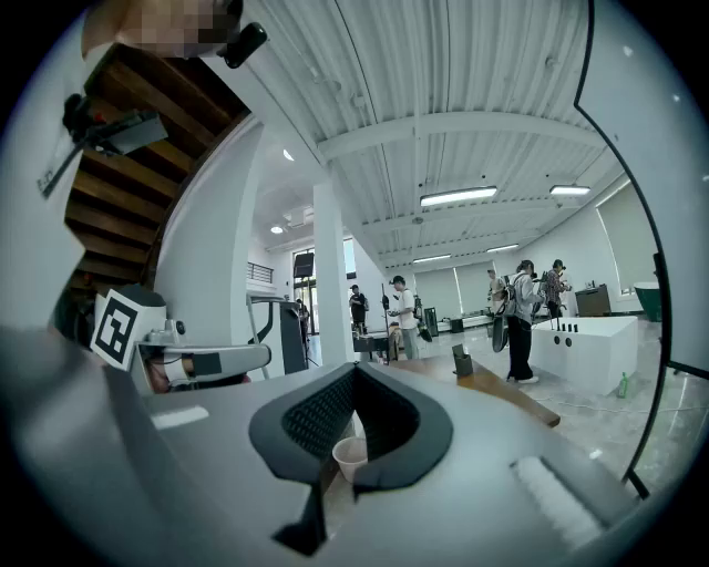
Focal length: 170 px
measured depth of the surface at (x=408, y=219)	3.06m.
the surface at (x=409, y=183) depth value	2.25m.
the surface at (x=459, y=215) depth value	2.75m.
the surface at (x=440, y=218) z distance from camera	2.85m.
